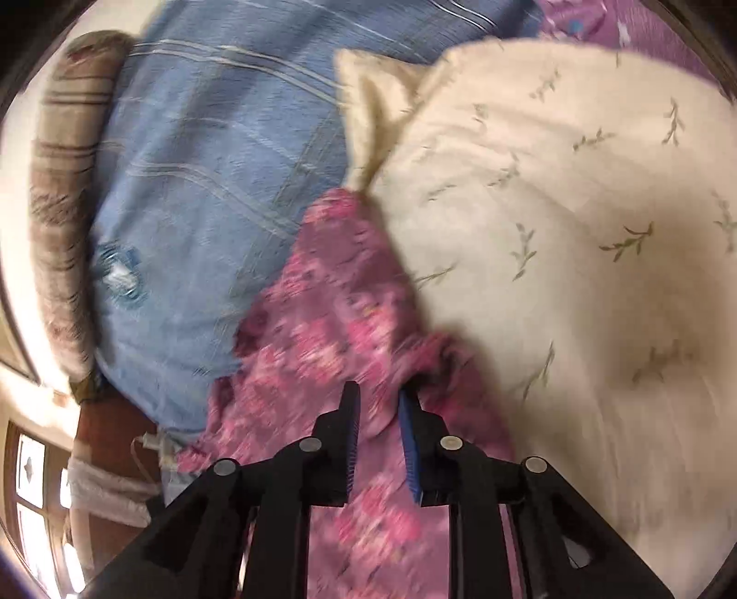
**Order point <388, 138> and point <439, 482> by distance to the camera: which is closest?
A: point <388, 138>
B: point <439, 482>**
B: point <439, 482>

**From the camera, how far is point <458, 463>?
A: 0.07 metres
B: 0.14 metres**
A: 0.07 metres

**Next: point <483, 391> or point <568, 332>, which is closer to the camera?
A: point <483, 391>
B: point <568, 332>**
B: point <568, 332>

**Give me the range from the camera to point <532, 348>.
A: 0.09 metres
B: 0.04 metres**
A: 0.09 metres

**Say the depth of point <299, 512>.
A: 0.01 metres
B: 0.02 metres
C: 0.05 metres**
C: 0.05 metres

